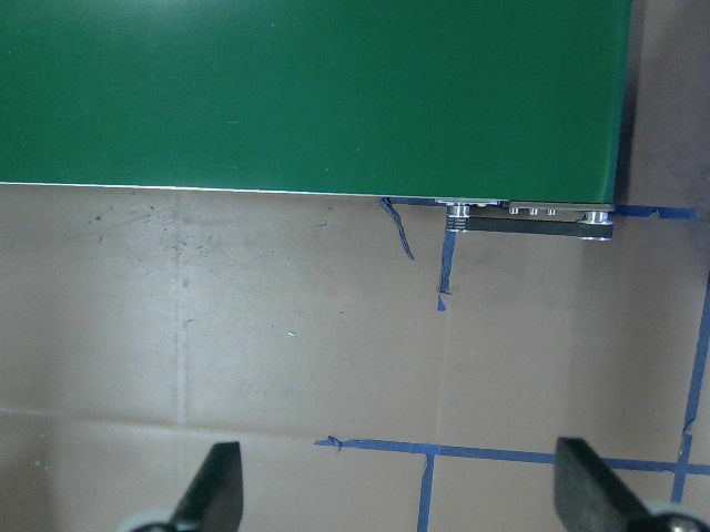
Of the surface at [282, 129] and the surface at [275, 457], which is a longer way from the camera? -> The surface at [275, 457] lies farther out.
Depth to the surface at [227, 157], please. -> I'd estimate 16 inches.
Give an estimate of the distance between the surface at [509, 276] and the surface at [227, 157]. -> roughly 10 inches
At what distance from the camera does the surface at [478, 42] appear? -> The surface at [478, 42] sits about 15 inches away.
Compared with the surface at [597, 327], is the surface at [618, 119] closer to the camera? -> Yep.
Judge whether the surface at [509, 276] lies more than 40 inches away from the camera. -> Nope.
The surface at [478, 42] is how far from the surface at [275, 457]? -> Somewhere around 16 inches.
